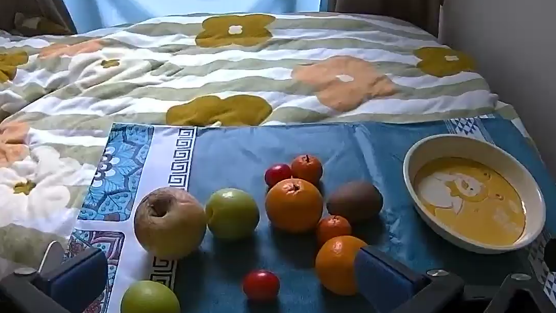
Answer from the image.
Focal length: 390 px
**Question:** If the kiwi and the brownish apple traded places in a tray, with the brownish apple moving to where the kiwi is, which way in the image would the brownish apple move, right or left?
**Answer:** right

**Question:** If the brownish apple were in the middle of the frame, which direction, right or left, would the camera turn to put the kiwi there instead?
**Answer:** right

**Question:** If you covered the right half of this photo with your hand, would most of the cream bowl at (435, 147) still be visible?
**Answer:** no

